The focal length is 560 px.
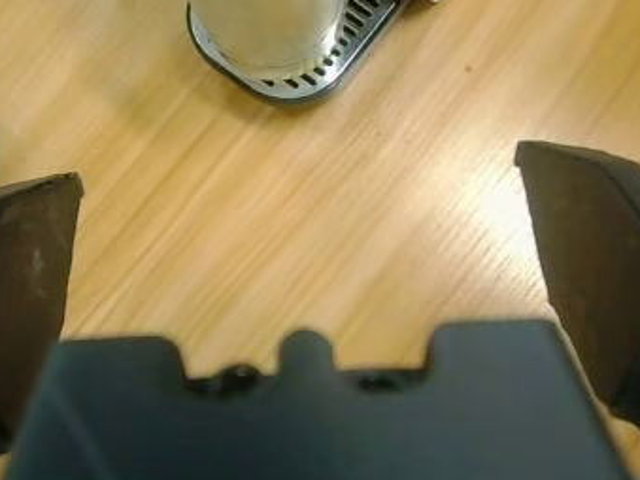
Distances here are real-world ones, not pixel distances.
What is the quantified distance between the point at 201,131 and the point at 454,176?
12.6 centimetres

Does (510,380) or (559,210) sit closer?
(510,380)

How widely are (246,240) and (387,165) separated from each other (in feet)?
0.26

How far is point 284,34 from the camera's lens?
0.21 meters

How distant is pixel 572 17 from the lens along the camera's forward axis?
28.4 cm

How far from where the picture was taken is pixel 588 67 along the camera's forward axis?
0.922 feet

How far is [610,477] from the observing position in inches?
1.84

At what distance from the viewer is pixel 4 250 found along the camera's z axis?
88mm

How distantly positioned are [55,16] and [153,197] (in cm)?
11.2

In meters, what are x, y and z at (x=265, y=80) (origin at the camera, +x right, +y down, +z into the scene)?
(-0.025, -0.073, 0.252)

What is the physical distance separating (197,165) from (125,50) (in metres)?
0.07

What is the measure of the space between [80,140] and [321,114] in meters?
0.12

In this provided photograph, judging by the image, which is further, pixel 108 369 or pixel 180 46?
pixel 180 46

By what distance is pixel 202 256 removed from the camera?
0.877 feet

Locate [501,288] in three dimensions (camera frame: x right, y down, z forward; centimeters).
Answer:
(8.4, 2.2, 26.7)

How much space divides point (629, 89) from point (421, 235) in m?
0.13

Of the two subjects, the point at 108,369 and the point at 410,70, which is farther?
the point at 410,70

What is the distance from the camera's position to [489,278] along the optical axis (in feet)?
0.88

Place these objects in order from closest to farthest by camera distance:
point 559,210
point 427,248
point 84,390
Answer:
1. point 84,390
2. point 559,210
3. point 427,248

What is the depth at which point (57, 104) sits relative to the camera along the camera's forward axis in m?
0.28

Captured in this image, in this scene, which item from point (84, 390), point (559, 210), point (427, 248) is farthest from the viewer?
point (427, 248)

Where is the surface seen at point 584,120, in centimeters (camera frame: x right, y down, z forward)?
(12.9, -5.9, 27.7)

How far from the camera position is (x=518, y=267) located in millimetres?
268
